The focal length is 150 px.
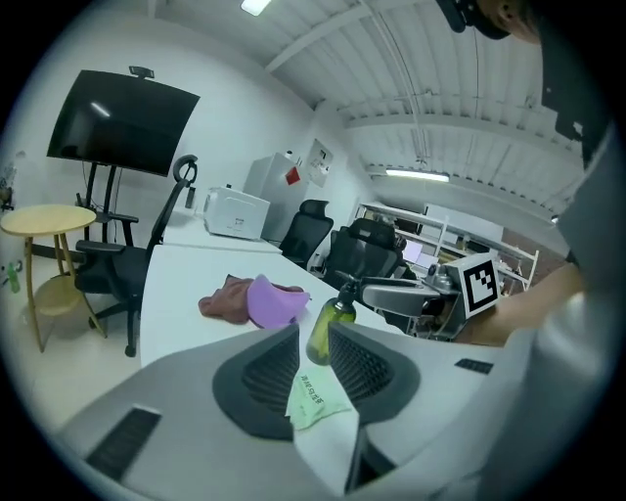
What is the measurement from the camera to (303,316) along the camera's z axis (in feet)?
1.259

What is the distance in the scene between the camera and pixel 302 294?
0.357 meters

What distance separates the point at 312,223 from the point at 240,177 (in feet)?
4.415

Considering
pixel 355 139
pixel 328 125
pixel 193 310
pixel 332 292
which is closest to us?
pixel 193 310

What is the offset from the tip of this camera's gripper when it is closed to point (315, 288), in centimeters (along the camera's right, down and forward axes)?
(-0.6, 11.0, 49.8)

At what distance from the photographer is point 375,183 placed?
4909mm

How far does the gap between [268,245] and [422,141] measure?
3624 mm

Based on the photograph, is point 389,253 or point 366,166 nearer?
point 389,253

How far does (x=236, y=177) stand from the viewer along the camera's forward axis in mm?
1817

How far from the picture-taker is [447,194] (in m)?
3.498

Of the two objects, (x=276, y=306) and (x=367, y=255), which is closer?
(x=276, y=306)

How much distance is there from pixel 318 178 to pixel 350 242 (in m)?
1.868

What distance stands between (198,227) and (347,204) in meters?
3.820

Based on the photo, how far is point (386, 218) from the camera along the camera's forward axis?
198.28 inches

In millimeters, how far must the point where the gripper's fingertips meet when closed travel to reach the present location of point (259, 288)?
244

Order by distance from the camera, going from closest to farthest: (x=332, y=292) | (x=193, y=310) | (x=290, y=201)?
(x=193, y=310)
(x=332, y=292)
(x=290, y=201)

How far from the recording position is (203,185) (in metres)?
1.548

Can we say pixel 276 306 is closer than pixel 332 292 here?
Yes

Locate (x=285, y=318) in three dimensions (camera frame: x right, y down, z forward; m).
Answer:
(-0.061, 0.142, 0.282)

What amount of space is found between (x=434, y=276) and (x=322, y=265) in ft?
13.032

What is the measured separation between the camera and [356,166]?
12.203ft

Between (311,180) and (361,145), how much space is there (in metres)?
2.126

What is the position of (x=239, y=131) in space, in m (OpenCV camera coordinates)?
(-1.048, -1.632, 1.590)

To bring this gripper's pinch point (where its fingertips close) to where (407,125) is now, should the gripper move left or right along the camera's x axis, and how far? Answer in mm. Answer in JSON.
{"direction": "right", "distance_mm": 1603}

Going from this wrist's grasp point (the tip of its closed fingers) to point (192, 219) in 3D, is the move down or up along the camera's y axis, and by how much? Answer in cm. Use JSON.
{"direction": "up", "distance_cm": 28.0}

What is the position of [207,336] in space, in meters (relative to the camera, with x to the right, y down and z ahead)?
(-0.196, 0.159, 0.212)

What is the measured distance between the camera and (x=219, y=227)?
74.9 cm
